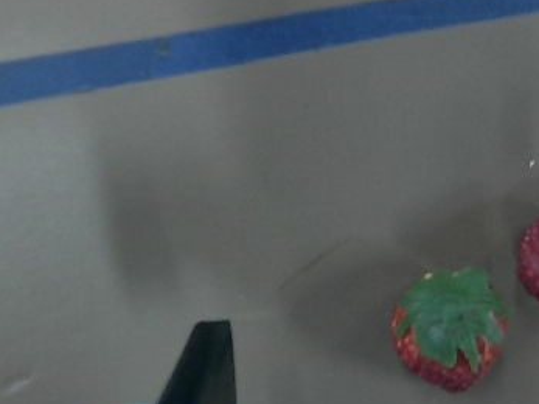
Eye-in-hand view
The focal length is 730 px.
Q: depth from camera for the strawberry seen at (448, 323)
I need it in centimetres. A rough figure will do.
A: 18
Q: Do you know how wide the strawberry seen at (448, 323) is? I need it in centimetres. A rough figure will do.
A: 3
